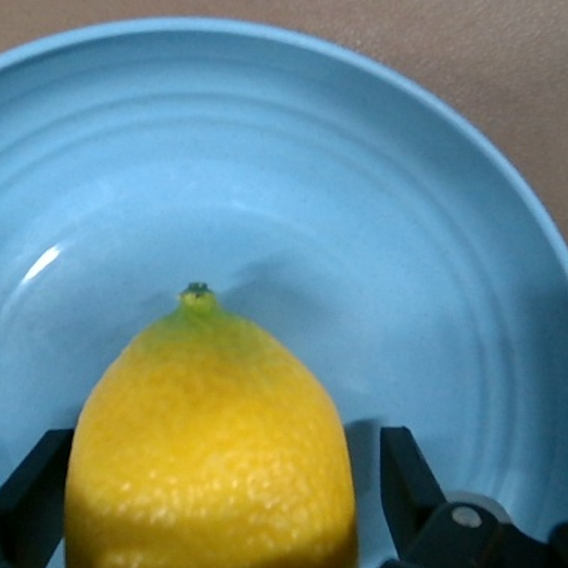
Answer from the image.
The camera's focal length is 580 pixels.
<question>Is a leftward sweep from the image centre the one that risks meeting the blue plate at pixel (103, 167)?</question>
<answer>yes</answer>
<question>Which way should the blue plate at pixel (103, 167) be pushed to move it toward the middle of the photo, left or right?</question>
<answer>right</answer>
